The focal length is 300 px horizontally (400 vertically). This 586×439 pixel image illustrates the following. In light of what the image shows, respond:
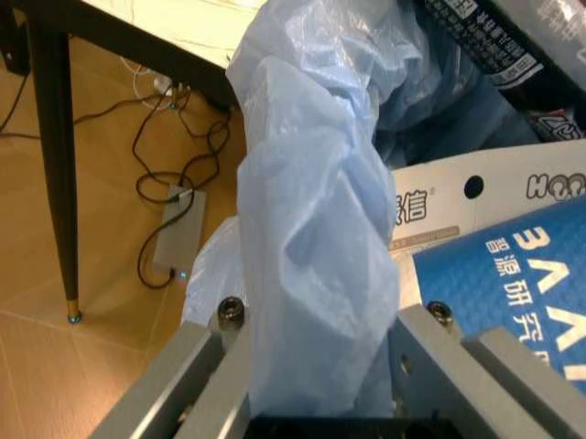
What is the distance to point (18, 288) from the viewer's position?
0.841m

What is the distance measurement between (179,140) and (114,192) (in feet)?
1.014

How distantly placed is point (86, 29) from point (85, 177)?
892mm

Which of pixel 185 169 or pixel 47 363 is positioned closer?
pixel 47 363

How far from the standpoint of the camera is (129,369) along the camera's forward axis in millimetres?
841

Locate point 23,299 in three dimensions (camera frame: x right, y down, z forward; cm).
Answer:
(-75.1, 16.6, 83.3)

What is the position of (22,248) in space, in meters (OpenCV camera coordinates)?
(-0.804, 0.062, 0.888)

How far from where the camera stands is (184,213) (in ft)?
3.540

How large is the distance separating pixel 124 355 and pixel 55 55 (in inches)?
26.13

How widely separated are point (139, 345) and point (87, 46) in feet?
3.489

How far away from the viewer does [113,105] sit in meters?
1.222

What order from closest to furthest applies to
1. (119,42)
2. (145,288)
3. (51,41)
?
(119,42) < (51,41) < (145,288)

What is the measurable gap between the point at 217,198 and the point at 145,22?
0.900 m

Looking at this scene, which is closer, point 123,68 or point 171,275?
point 171,275

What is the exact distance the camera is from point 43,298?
0.848m

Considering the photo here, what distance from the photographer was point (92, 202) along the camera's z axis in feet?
3.335

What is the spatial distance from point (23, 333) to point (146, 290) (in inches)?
12.06

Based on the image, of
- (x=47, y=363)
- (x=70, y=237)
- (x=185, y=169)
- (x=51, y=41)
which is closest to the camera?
(x=51, y=41)

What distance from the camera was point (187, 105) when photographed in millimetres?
1349

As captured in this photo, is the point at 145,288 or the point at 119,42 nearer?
the point at 119,42

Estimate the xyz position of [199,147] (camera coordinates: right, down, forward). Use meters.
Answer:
(-0.390, -0.233, 1.271)

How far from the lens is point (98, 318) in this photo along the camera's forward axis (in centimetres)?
87.1

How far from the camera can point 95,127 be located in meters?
1.149
